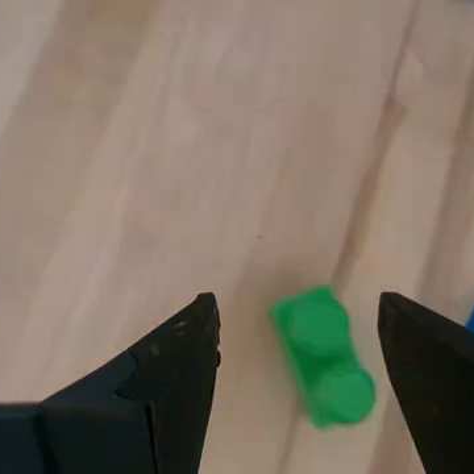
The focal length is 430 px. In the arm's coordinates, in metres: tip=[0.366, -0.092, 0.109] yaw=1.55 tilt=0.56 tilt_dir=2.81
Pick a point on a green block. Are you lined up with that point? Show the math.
Green block: at (311, 321)
Where the gripper would land: (236, 318)
Error right in the image ≈ 0.028 m
Error up in the image ≈ -0.001 m
Image right, in the arm's axes = (cos(yaw), sin(yaw)) = (cos(1.55), sin(1.55)) = (0.021, 1.000)
Image up, in the arm's axes = (-sin(yaw), cos(yaw)) = (-1.000, 0.021)
Move = error right × image right + error up × image up = 0.028 × (0.021, 1.000) + (-0.001) × (-1.000, 0.021) = (0.002, 0.028) m
Target = tip + move = (0.366, -0.092) + (0.002, 0.028) = (0.368, -0.064) m
Distance to move = √(0.002² + 0.028²) = 0.028 m
Lined up (within 0.02 m)? 0.028 ≥ 0.02, so no
